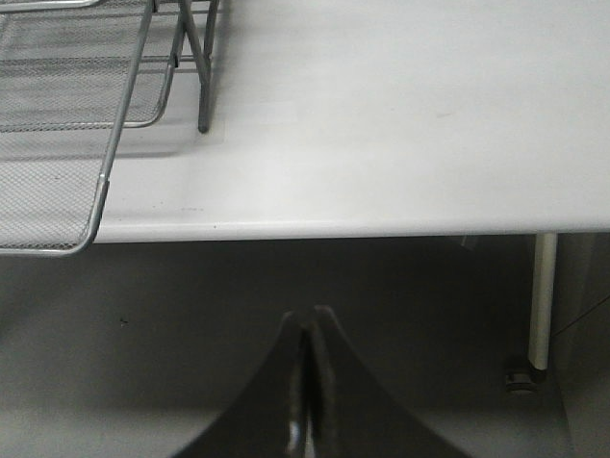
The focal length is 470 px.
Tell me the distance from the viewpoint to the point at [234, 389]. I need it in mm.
1087
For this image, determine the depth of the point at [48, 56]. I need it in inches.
21.1
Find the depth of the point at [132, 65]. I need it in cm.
37.8
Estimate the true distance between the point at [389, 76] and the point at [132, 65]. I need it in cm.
26.3
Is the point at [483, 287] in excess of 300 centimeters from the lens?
Nope
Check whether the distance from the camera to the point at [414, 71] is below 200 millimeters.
Nope
